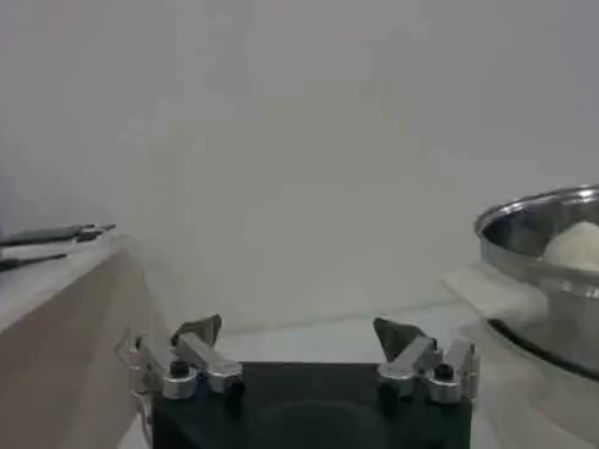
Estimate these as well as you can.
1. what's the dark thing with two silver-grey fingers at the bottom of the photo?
a robot gripper
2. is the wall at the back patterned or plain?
it looks plain, with no clear pattern on it.
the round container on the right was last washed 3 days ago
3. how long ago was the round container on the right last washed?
3 days ago
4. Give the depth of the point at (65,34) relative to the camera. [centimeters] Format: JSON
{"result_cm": 63.2}
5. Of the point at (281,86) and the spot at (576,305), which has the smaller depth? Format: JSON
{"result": "spot at (576,305)"}
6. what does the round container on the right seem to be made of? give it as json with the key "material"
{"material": "metal"}
